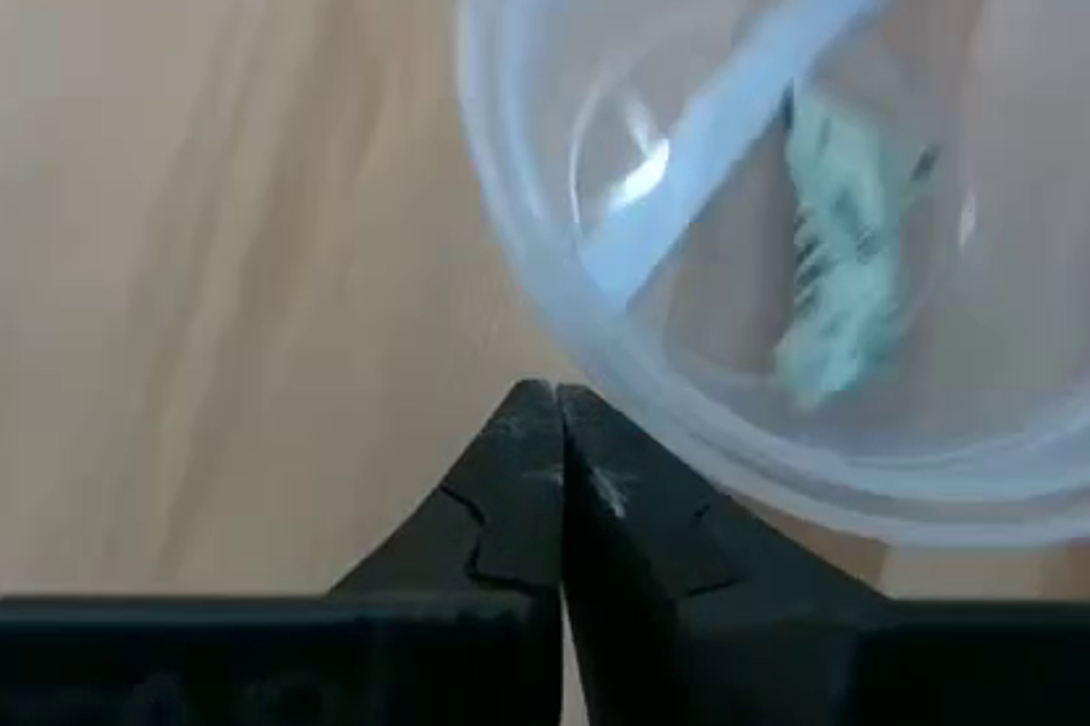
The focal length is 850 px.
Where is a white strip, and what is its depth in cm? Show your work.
Position in the image: (729, 116)
Edges: (698, 91), (754, 138)
Span in the image = √((754 − 698)² + (138 − 91)²) = 73 px
True span ≈ 1.3 cm
Depth = focal length × true span ÷ span in the image = 850 × 1.3 ÷ 73 = 15.1 cm
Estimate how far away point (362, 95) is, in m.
0.15
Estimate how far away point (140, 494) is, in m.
0.14
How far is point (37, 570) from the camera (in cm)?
13.2
